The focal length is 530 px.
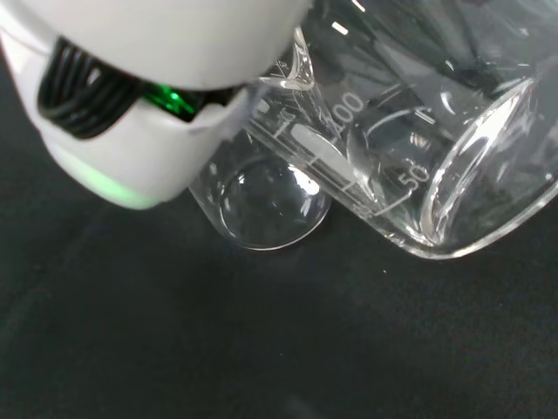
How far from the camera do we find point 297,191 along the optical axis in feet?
0.852

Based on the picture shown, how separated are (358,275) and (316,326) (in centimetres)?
2.9

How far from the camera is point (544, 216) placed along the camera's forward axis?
0.223m

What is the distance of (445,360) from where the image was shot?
7.94 inches

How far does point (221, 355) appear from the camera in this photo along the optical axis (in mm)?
224

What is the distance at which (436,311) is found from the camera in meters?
0.213

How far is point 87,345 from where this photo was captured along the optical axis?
243 mm

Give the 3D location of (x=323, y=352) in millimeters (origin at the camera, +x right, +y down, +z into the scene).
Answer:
(17, 57, 215)

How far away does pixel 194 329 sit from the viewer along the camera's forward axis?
234mm

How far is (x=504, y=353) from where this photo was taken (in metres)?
0.198

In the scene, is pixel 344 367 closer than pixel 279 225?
Yes

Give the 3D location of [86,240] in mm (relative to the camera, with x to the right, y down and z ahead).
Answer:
(-101, 16, 277)

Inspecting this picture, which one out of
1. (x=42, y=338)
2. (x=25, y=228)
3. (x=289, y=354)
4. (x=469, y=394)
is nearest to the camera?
(x=469, y=394)

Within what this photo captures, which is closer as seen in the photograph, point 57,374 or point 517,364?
point 517,364

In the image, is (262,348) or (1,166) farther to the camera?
(1,166)

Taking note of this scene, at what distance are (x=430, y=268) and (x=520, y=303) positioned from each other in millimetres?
36

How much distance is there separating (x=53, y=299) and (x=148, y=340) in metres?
0.060

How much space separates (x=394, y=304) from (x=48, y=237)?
18.4cm

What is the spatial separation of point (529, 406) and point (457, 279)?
53 mm

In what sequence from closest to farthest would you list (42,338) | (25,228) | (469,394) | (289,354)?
(469,394), (289,354), (42,338), (25,228)

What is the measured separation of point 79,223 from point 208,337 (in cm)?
10.5

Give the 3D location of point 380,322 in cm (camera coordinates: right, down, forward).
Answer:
(4.0, 4.5, 21.6)

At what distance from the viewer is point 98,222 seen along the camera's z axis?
0.927ft
